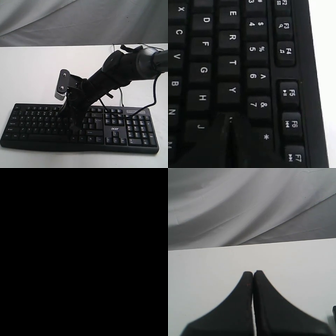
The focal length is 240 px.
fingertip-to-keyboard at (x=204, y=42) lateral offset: Left by 0.017m.
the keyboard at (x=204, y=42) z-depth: 0.166m.
